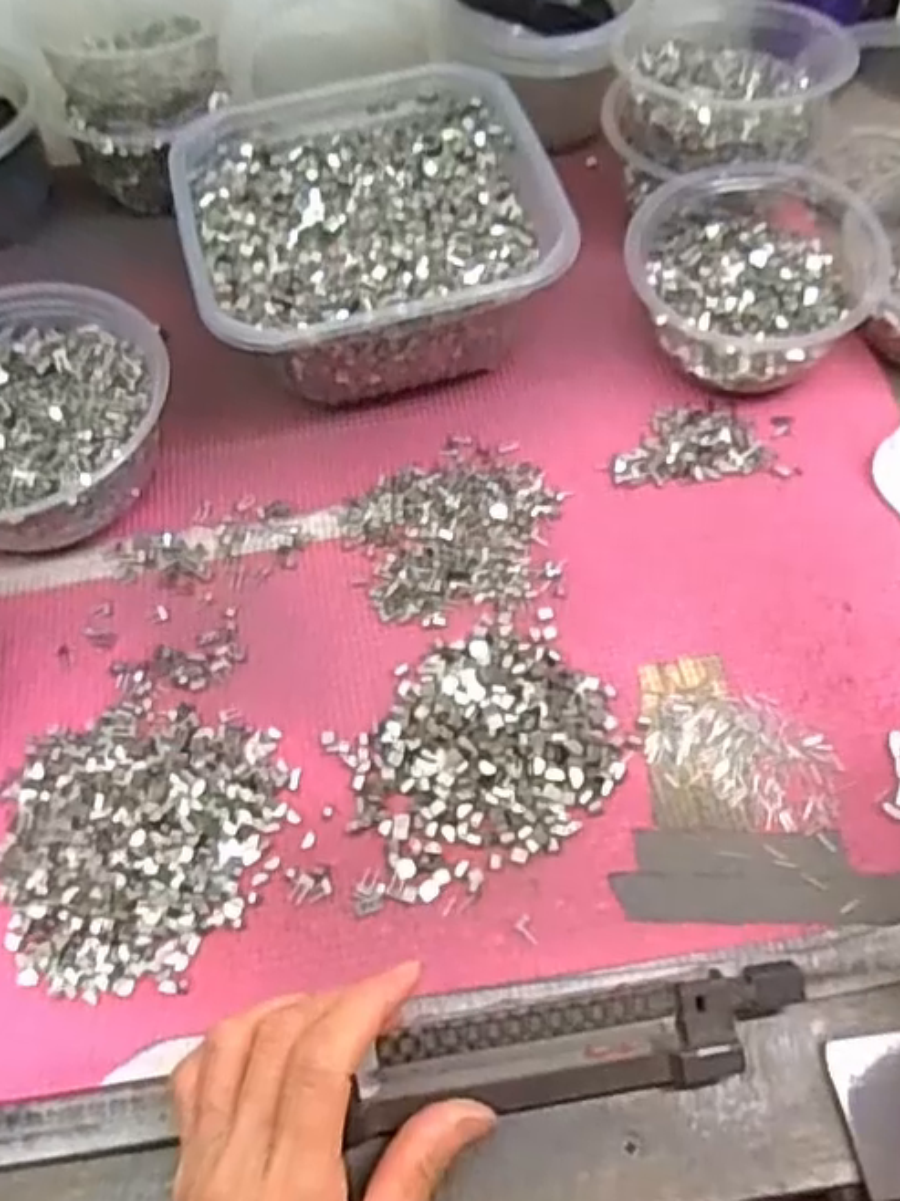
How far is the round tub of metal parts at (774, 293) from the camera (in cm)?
50.6
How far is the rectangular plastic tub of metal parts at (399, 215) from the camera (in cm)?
52.0
